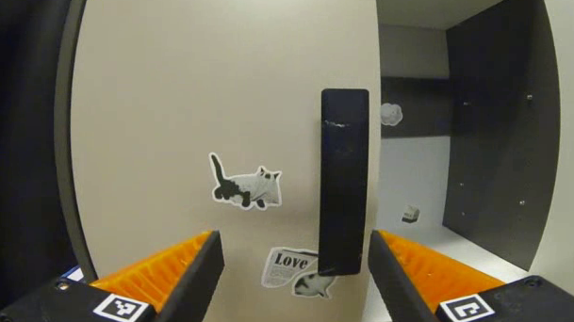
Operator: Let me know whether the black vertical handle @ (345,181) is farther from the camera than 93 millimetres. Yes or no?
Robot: Yes.
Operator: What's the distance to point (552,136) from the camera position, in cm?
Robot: Roughly 24.0 centimetres.
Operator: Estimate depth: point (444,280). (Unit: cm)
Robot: Roughly 9.9 centimetres.
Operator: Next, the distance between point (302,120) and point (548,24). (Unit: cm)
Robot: Roughly 30.8 centimetres.
